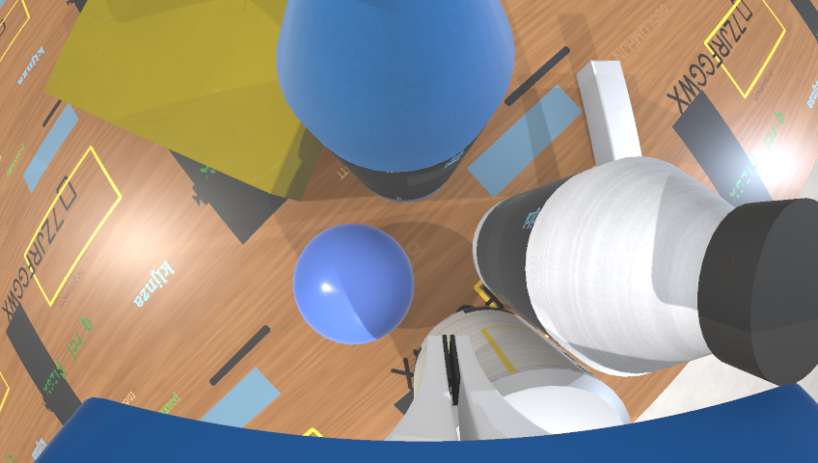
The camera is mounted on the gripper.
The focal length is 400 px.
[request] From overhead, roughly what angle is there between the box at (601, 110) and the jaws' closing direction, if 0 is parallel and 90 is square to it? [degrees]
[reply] 81 deg
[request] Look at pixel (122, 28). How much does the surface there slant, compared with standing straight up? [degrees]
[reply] 90 deg
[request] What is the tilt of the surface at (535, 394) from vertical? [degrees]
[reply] 90 deg
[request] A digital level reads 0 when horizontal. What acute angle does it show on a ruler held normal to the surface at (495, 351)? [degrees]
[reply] 0 deg
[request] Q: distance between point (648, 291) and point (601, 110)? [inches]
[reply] 6 inches
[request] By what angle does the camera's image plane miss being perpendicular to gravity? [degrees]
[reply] 0 deg
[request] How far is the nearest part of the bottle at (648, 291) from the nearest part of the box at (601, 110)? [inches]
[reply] 1 inch
